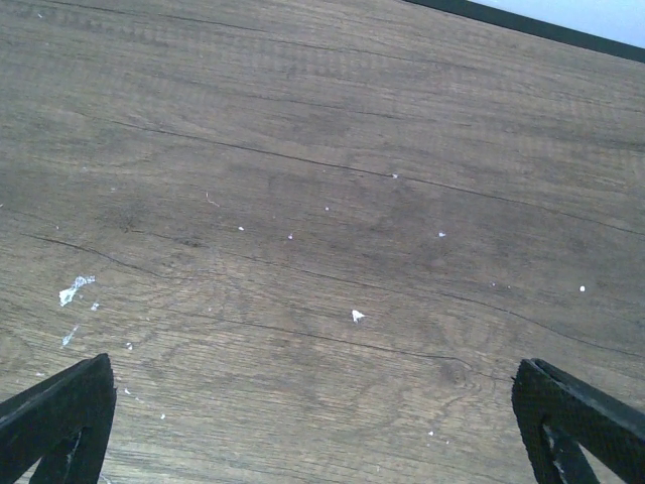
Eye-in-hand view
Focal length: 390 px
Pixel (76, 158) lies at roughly 25.6 cm from the camera.
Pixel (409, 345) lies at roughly 25.9 cm from the camera.
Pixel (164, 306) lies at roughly 24.1 cm from the camera.
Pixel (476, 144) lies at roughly 30.9 cm from the camera.
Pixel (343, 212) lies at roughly 27.6 cm from the camera.
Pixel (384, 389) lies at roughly 24.9 cm from the camera.
